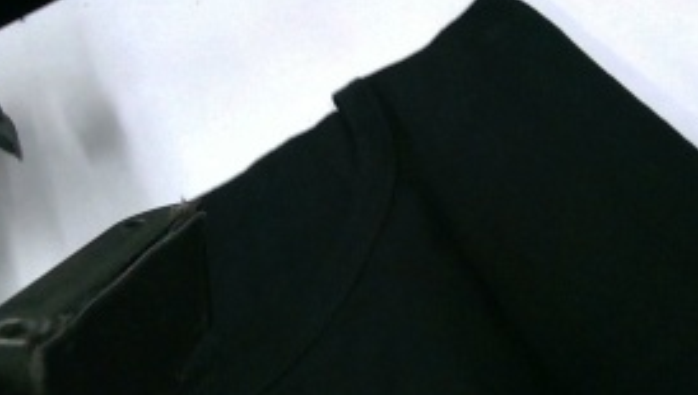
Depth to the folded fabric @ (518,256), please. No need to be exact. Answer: About 21 cm
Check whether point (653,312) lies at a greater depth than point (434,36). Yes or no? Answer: No
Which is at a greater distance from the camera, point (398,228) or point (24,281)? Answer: Point (24,281)
